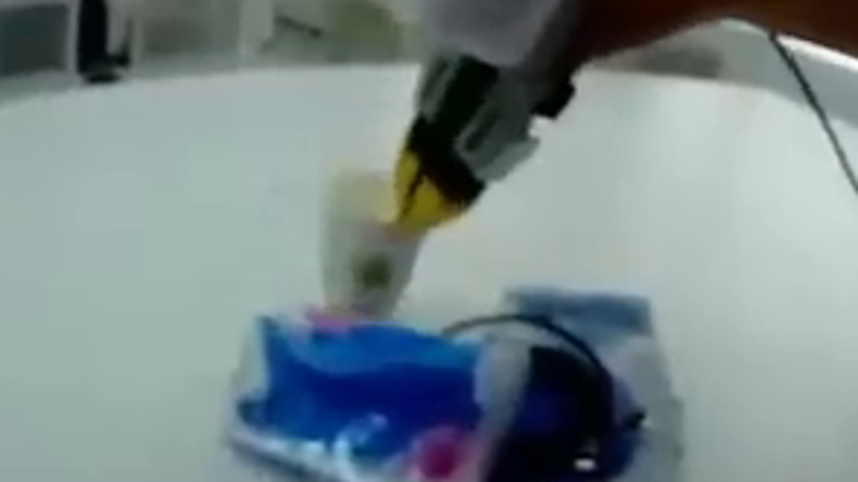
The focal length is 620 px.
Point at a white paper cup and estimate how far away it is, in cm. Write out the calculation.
Pixel: (369, 255)
Edges: (326, 242), (419, 247)
Apparent size = √((419 − 326)² + (247 − 242)²) = 93 px
True size ≈ 5.5 cm
Distance = focal length × true size ÷ apparent size = 620 × 5.5 ÷ 93 = 36.7 cm
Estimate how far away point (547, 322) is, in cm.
37.3
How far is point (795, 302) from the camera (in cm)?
50.2
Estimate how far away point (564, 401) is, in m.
0.329
